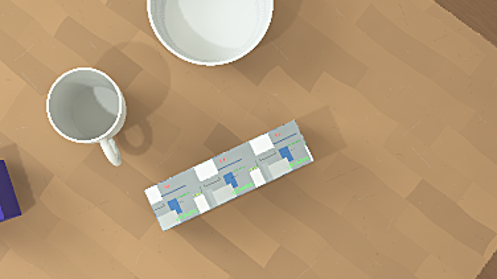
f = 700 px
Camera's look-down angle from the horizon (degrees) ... 86 degrees
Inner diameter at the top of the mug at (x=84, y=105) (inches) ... 3.1 inches
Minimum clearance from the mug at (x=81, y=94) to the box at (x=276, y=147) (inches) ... 1.6 inches
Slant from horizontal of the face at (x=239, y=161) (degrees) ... 0 degrees
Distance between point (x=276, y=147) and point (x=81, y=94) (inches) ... 9.9 inches
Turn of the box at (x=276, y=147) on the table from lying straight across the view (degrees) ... 25 degrees
